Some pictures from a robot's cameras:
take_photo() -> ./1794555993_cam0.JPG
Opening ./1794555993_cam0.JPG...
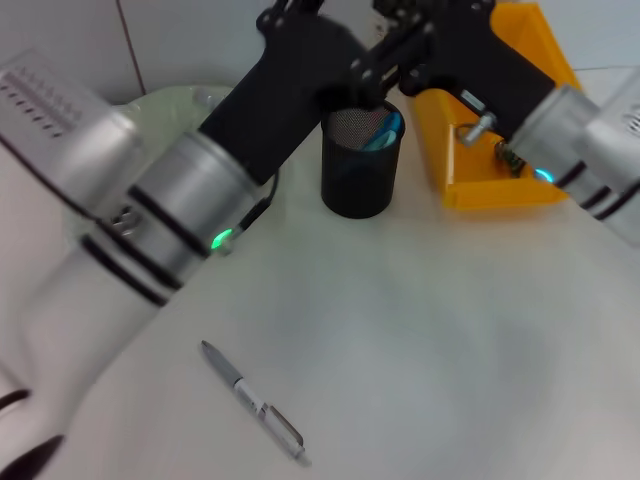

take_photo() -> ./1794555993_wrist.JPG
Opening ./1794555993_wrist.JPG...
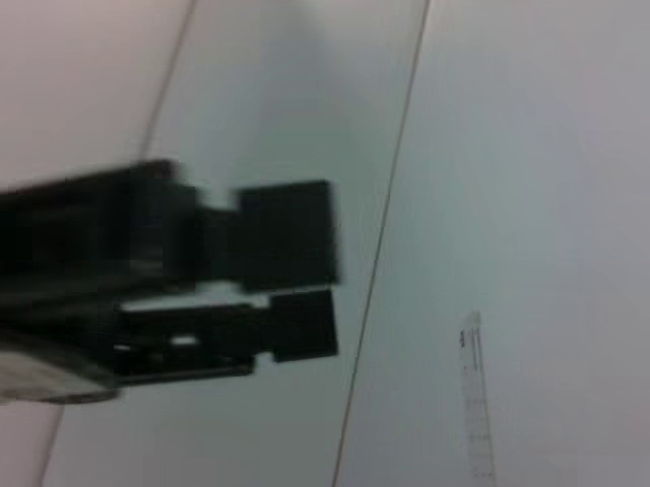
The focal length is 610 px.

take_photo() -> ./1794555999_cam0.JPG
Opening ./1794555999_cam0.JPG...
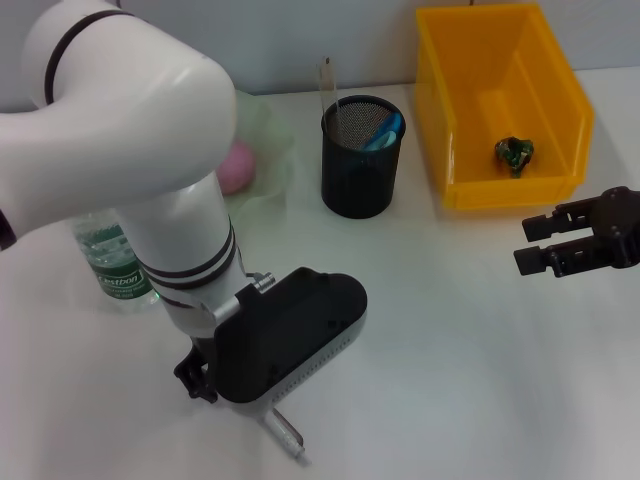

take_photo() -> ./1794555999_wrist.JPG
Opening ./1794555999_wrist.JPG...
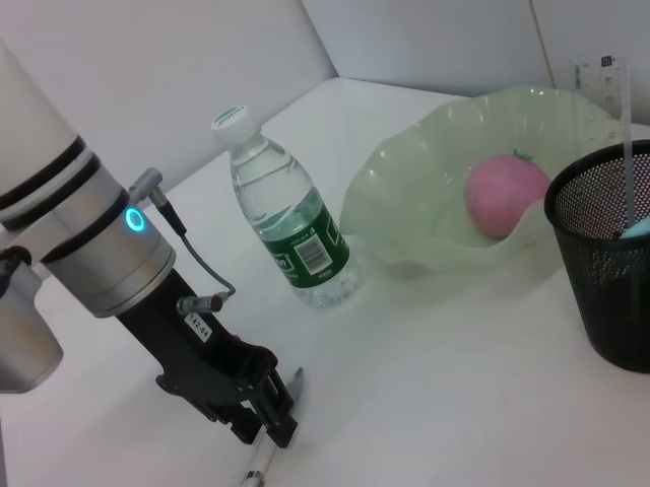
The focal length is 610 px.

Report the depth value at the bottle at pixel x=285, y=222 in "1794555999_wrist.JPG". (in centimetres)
46.8
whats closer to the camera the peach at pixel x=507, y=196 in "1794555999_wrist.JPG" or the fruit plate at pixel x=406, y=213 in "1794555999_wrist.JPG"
peach
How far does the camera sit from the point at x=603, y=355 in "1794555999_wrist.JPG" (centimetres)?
36.4
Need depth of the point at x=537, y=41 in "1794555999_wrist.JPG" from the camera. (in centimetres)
56.5
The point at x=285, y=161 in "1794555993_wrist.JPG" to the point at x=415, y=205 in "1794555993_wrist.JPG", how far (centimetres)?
18.6
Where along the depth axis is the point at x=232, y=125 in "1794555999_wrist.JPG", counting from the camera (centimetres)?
43.3
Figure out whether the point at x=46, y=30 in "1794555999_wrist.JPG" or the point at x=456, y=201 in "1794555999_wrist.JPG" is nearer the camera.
point at x=456, y=201 in "1794555999_wrist.JPG"
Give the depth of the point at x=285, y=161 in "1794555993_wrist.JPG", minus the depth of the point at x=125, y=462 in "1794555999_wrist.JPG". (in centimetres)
20.0
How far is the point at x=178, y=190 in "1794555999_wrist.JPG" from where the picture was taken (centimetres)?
86.9
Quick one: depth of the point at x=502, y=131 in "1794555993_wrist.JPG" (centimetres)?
53.6
